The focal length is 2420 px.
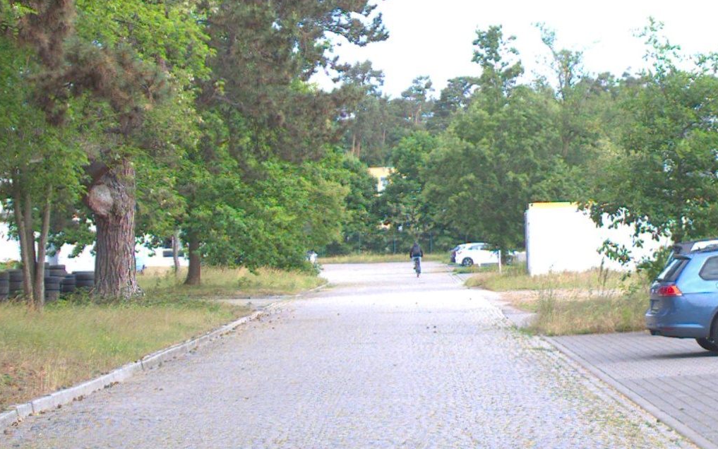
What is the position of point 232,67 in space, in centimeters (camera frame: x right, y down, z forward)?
(-245, -302, 4697)

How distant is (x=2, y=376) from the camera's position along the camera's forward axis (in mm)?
26800

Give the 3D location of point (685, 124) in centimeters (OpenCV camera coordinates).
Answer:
(586, -178, 4337)

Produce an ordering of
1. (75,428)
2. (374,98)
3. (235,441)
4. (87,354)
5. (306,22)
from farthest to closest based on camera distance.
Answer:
(374,98), (306,22), (87,354), (75,428), (235,441)

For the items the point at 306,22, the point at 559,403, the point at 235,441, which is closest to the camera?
the point at 235,441

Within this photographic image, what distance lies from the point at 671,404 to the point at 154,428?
558cm

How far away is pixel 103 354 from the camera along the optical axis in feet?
105

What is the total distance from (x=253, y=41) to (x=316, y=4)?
5.67 ft

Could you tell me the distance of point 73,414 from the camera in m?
23.8

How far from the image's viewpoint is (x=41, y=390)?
25.3 meters

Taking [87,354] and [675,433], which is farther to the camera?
[87,354]

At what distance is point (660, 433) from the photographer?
2030cm

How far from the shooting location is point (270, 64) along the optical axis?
4664cm

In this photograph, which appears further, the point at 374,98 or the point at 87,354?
the point at 374,98

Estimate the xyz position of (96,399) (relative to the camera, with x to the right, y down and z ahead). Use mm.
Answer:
(-2921, 1942, 26921)

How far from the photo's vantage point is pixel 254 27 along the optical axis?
48113 mm

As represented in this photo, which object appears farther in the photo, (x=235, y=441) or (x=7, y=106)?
(x=7, y=106)

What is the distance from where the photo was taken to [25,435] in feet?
71.5

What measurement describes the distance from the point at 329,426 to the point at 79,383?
6.93 metres

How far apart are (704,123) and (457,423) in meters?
24.7

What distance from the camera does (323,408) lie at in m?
23.4

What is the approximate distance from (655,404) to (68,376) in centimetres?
719

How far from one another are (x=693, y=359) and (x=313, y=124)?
28394 millimetres
